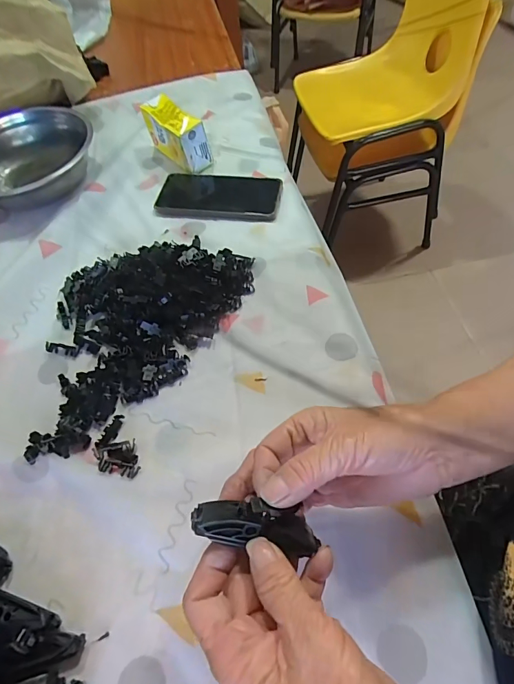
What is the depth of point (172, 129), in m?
0.553
